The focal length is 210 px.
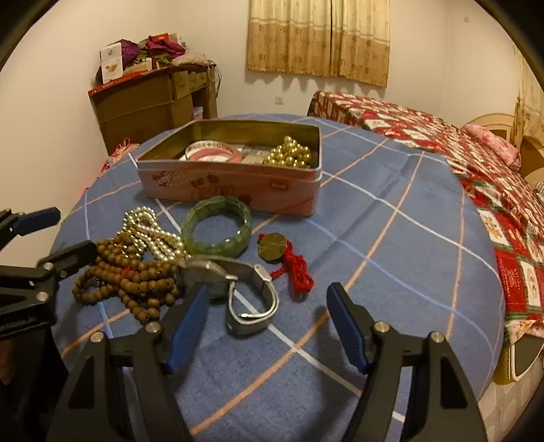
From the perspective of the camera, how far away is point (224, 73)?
1.66 m

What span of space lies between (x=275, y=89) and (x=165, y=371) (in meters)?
2.34

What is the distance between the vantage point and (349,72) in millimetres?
1526

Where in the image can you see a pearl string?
(149, 233)

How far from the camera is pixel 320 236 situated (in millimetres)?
173

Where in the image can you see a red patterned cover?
(442, 149)

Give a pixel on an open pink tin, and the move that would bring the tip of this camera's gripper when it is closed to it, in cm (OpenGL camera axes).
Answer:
(231, 185), offset (-3.2, 7.8, -5.3)

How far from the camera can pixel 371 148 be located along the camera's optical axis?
0.32 meters

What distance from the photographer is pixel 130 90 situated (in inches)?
31.01

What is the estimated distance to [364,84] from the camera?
1.67m

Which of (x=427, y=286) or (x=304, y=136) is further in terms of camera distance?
(x=304, y=136)

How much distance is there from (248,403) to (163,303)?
83 millimetres

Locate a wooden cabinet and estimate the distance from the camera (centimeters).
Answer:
(149,105), 88.4 centimeters

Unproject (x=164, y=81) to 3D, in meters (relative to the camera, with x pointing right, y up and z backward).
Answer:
(-0.542, 0.806, -0.800)

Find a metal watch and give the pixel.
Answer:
(235, 289)

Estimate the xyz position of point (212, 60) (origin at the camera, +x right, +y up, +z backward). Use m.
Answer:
(-0.541, 1.744, -1.531)

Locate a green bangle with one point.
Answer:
(217, 225)

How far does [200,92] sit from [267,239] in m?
1.87

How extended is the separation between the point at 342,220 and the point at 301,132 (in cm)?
15.7

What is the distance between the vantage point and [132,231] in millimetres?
166

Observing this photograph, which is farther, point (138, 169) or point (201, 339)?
point (138, 169)

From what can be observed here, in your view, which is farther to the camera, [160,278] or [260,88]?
[260,88]

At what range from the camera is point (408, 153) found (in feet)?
0.96
